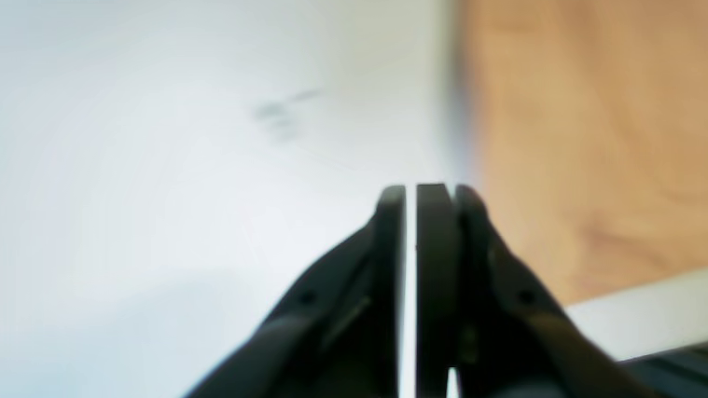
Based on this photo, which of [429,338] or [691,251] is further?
[691,251]

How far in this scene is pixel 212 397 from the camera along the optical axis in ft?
0.21

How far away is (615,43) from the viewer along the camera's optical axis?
17.8 cm

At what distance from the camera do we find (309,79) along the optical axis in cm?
16.3

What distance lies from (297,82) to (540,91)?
3.23 inches

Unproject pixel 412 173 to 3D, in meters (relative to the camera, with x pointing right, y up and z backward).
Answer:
(0.020, 0.008, -0.167)

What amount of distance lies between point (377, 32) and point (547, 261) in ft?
0.32

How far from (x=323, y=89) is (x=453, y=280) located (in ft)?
0.30

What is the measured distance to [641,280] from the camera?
179mm

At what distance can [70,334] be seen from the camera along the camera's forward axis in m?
0.15

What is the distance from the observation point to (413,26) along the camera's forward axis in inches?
6.58

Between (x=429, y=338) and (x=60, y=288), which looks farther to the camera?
(x=60, y=288)

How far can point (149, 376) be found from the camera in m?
0.16

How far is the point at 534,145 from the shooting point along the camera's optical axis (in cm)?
17.3

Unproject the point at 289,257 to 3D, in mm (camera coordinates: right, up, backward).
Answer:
(-19, -19, -162)

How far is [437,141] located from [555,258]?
6.0 centimetres

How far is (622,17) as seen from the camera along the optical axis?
17.8 cm

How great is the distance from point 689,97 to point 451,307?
157mm

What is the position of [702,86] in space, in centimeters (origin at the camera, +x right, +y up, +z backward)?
(13.5, 4.4, -18.4)

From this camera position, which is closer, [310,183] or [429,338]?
[429,338]

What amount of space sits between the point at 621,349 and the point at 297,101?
0.15 m
